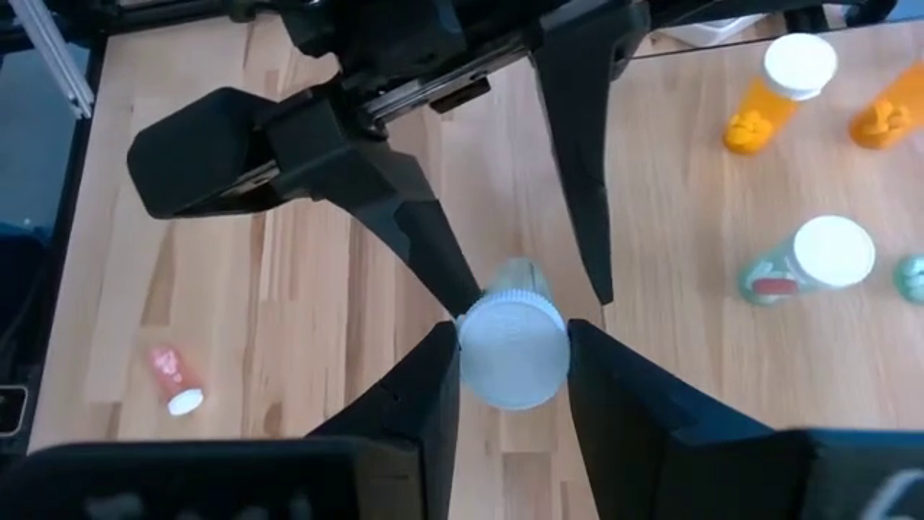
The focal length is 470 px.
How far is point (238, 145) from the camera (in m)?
0.135
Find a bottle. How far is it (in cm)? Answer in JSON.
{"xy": [800, 57], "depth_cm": 19.0}
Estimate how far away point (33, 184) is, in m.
0.511
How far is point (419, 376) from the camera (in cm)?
7.7
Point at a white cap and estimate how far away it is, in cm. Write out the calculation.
Location: (514, 356)
Edge pixels: (510, 291), (518, 409)
Size in the image = √((518 - 510)² + (409 - 291)²) = 118 px
Real size ≈ 2.7 cm
Distance from the camera = focal length × real size / size in the image = 470 × 2.7 / 118 = 10.8 cm
